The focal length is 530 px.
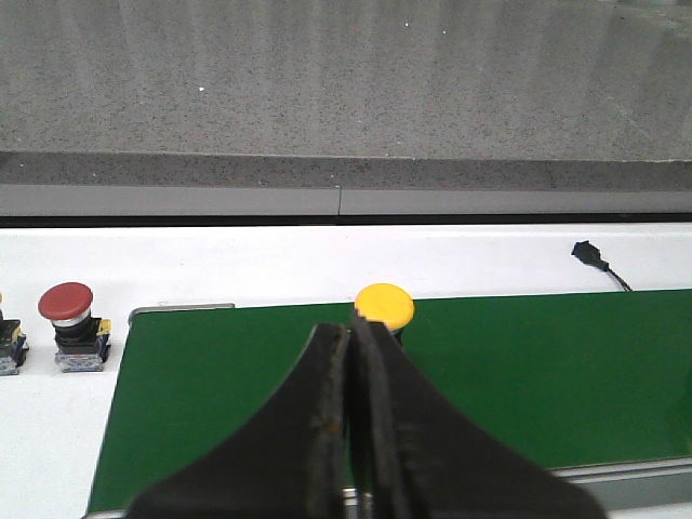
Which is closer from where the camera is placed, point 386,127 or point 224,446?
point 224,446

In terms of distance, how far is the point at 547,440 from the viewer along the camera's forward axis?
35.3cm

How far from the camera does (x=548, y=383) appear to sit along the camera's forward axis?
388 mm

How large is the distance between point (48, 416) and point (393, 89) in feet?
1.72

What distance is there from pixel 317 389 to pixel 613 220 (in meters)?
0.68

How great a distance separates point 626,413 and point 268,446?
38.0cm

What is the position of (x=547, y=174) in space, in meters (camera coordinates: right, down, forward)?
(0.224, -0.068, 0.596)

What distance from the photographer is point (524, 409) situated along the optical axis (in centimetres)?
37.0

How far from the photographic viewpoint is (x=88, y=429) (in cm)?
40.9

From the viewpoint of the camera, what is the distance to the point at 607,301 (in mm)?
456

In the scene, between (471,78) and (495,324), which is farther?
(471,78)

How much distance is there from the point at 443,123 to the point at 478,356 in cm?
32.2

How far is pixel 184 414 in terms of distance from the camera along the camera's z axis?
0.35 meters

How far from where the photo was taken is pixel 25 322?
1.583ft

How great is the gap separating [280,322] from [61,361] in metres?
0.19

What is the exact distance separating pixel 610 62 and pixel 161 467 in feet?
2.74

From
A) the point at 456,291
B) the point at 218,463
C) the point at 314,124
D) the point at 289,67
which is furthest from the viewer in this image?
the point at 289,67

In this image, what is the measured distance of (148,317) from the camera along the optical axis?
40.9 cm

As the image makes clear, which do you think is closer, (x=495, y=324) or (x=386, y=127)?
(x=495, y=324)

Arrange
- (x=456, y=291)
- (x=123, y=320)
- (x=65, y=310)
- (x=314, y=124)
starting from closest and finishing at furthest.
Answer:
(x=65, y=310) → (x=123, y=320) → (x=456, y=291) → (x=314, y=124)

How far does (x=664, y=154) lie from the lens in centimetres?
61.3

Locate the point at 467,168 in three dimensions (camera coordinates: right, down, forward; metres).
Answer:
(0.132, -0.074, 0.581)

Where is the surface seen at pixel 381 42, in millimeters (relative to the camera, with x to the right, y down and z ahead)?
(52, -297, 819)
